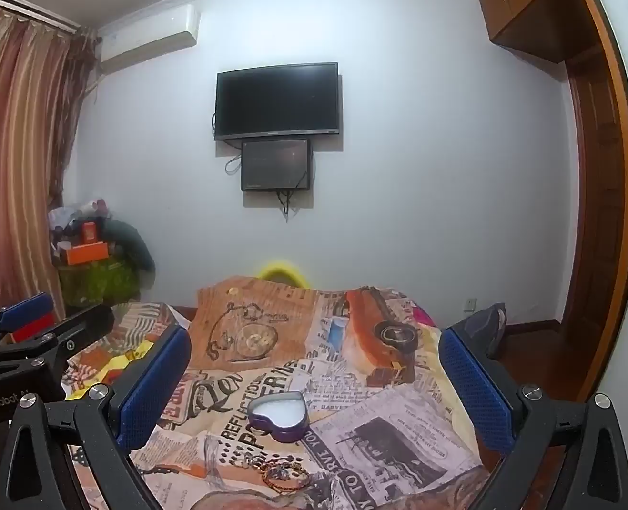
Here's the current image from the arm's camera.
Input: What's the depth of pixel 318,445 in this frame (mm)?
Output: 376 millimeters
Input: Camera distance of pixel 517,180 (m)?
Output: 1.513 meters
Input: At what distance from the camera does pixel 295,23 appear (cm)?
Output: 142.6 centimeters
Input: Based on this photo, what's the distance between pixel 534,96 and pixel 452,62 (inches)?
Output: 26.0 inches
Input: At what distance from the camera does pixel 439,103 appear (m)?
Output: 1.467 meters
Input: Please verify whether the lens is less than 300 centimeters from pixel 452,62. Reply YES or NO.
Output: YES
